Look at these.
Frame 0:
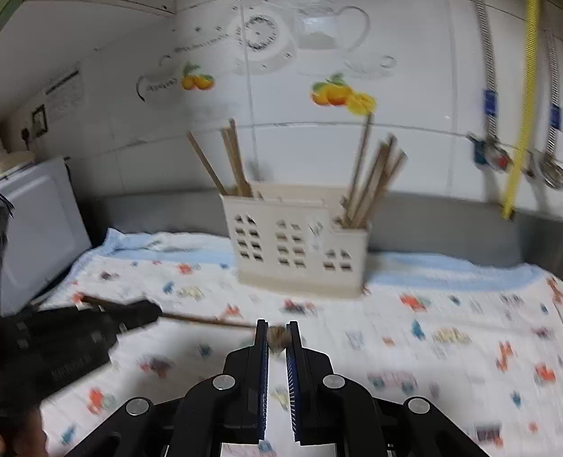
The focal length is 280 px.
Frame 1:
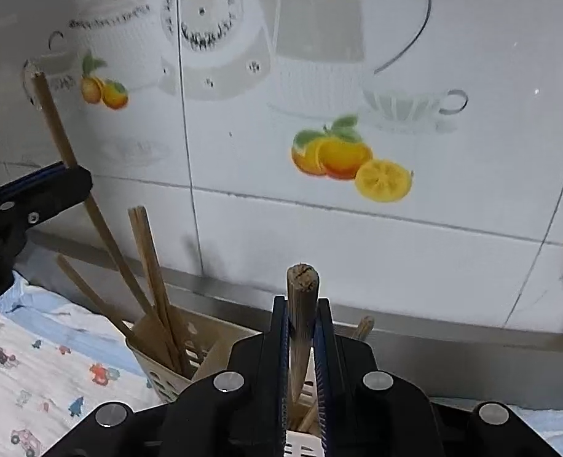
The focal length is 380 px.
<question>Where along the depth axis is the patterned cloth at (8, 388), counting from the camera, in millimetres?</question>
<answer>375 millimeters</answer>
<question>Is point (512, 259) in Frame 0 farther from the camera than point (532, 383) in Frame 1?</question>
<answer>yep</answer>
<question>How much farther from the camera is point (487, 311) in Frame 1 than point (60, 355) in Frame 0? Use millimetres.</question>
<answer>237 millimeters</answer>
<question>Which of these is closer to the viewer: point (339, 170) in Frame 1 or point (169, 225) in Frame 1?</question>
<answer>point (339, 170) in Frame 1</answer>
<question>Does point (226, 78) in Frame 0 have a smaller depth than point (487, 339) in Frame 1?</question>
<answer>nope</answer>
